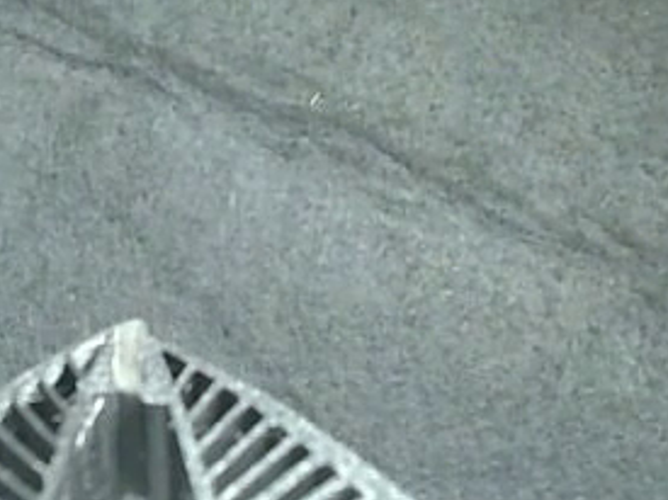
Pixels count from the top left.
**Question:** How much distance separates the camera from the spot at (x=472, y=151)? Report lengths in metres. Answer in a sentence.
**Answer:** From the lens, the spot at (x=472, y=151) is about 0.22 m away.

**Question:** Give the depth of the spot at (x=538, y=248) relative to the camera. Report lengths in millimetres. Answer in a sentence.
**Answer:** The spot at (x=538, y=248) is at a depth of 210 mm.

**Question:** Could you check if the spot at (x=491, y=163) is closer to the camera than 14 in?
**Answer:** Yes.

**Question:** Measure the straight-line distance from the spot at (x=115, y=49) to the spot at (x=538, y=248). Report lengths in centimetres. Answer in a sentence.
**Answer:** The Euclidean distance from the spot at (x=115, y=49) to the spot at (x=538, y=248) measures 9 cm.

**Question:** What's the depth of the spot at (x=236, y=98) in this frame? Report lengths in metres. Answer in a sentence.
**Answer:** In camera coordinates, the spot at (x=236, y=98) has a depth of 0.21 m.

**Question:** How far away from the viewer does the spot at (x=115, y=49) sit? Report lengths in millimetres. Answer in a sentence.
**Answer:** The spot at (x=115, y=49) appears at a camera distance of 205 mm.

